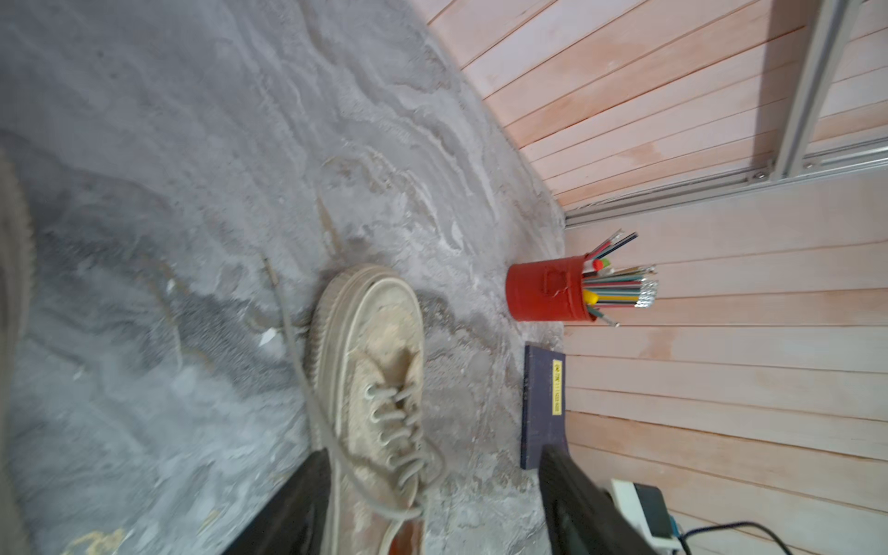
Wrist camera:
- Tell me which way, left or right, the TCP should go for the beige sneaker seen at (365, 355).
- Left
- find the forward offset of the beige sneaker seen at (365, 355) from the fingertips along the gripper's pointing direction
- 115 mm
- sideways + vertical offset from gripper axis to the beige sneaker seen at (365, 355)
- Left by 50 mm and down by 55 mm
